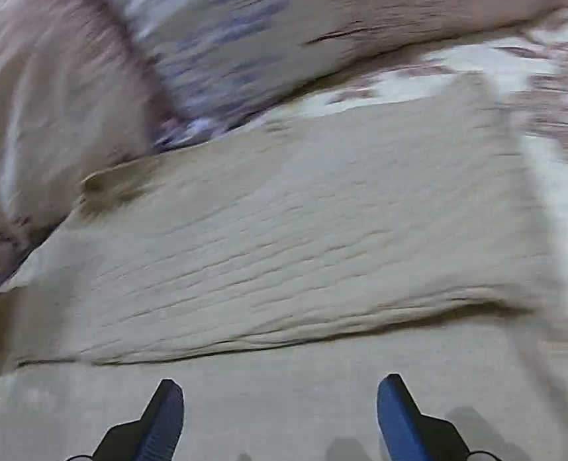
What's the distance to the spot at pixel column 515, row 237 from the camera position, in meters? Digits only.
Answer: 0.161
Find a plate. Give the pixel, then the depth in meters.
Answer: Can't see any plate
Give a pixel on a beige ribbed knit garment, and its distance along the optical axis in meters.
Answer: column 302, row 262, 0.210 m
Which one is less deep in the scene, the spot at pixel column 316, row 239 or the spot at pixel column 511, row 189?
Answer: spot at pixel column 511, row 189
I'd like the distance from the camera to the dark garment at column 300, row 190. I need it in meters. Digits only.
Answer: Can't see any dark garment
